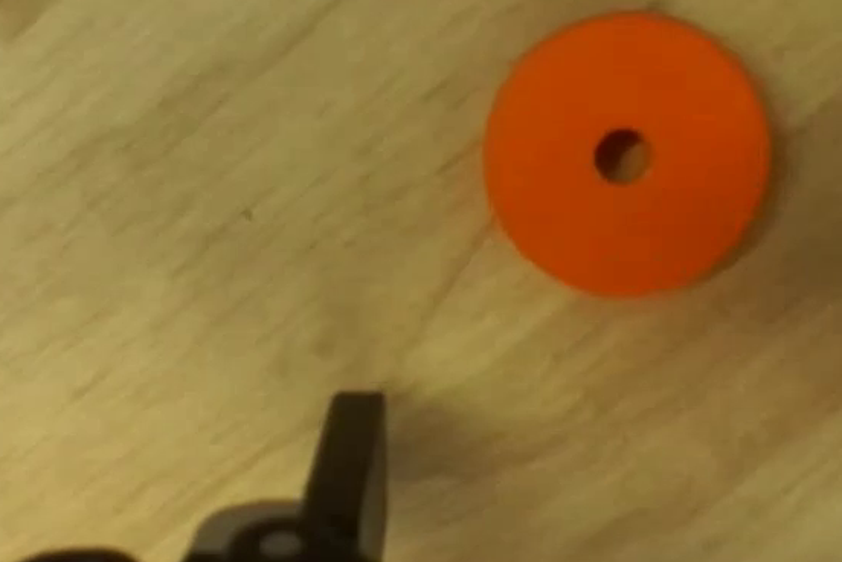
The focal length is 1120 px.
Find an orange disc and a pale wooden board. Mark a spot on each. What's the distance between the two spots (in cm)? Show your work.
Orange disc: at (626, 150), depth ≈ 15.5 cm
Pale wooden board: at (9, 40), depth ≈ 15.9 cm
Gap across the image ≈ 8.8 cm
Depth gap = 15.9 - 15.5 = 0.4 cm
Distance = sqrt(gap across the image^2 + depth gap^2) = sqrt(8.8^2 + 0.4^2) = 8.8 cm
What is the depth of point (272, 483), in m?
0.168
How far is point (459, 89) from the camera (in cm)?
15.6
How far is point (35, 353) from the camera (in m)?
0.167
